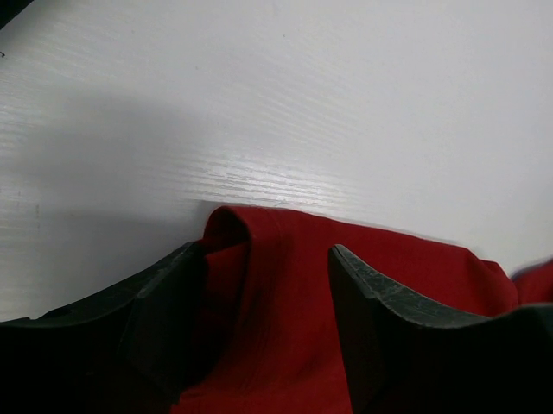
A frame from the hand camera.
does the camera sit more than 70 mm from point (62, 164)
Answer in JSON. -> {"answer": true}
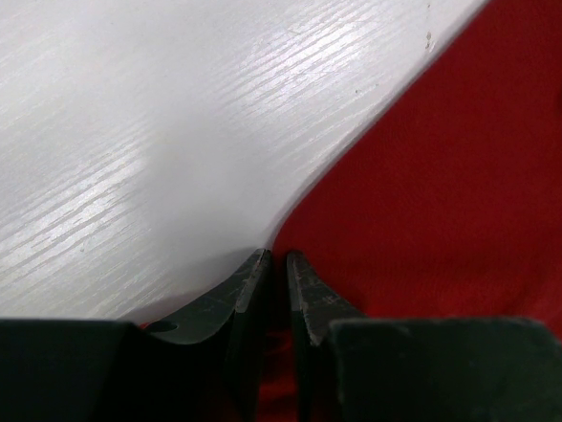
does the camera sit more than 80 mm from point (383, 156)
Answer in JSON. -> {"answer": true}
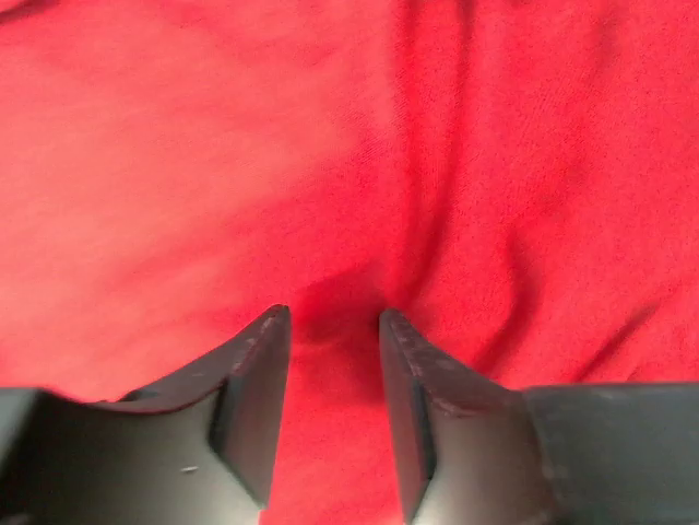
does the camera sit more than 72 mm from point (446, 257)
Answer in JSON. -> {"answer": true}
